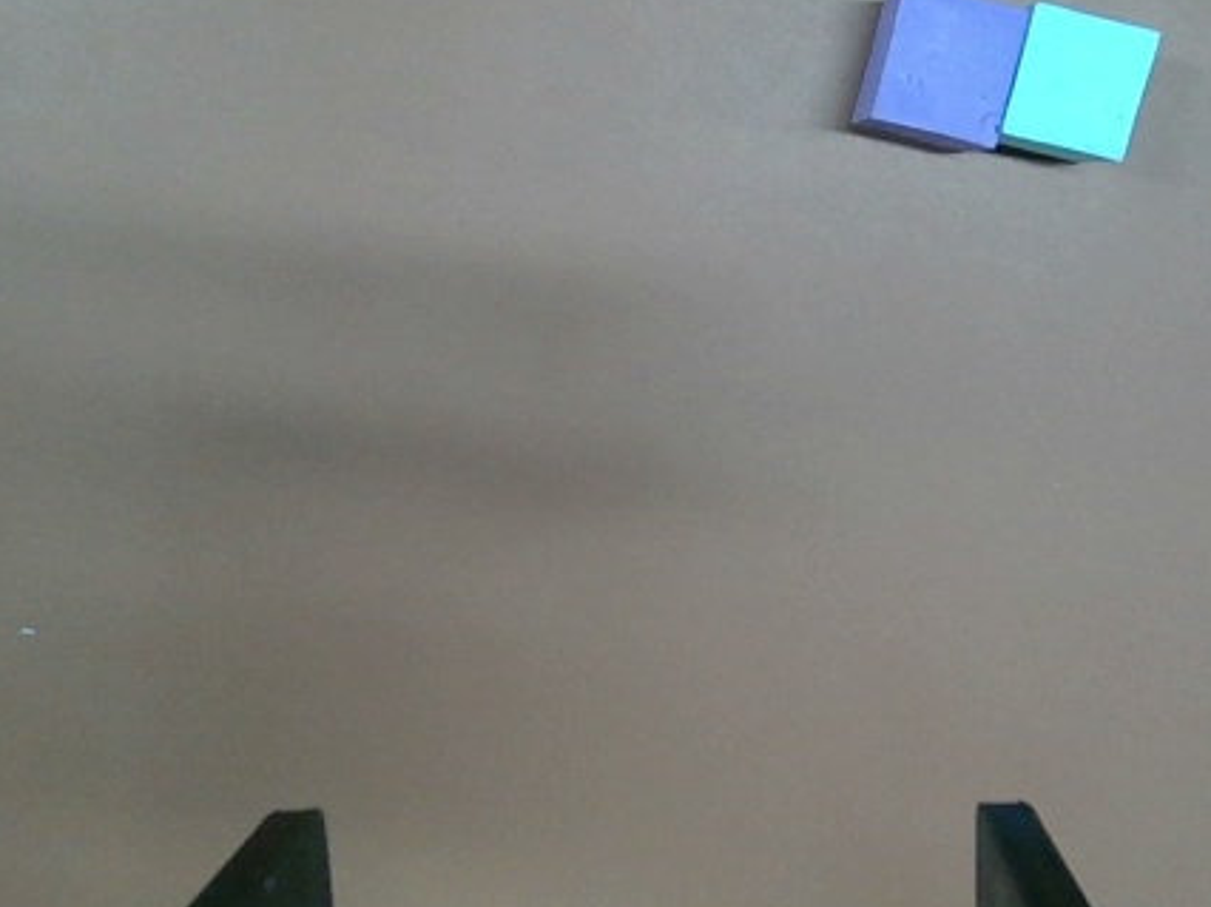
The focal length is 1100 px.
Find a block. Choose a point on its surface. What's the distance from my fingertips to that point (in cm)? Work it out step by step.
Where the fingertips would meet: pixel (656, 820), depth ~ 16.4 cm
Block: pixel (945, 44), depth ~ 48.5 cm
Forward = object depth - fingertip depth = 48.5 - 16.4 = 32.1 cm
Right of the fingertips ~ 10.7 cm
Down from the fingertips ~ -22.6 cm
Total distance = sqrt(forward**2 + right**2 + down**2) = sqrt(32.1**2 + 10.7**2 + (-22.6)**2) = 40.7 cm
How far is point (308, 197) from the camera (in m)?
0.555
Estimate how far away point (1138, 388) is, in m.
0.585
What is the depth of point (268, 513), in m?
0.592
